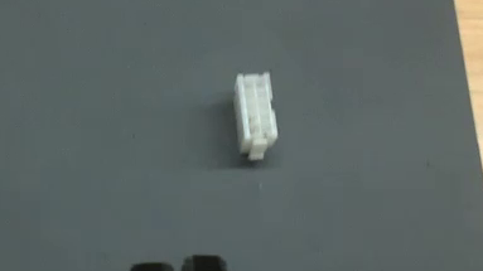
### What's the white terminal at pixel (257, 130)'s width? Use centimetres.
about 1.4 cm

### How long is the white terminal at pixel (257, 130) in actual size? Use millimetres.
about 32 mm

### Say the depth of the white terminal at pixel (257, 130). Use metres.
about 0.274 m

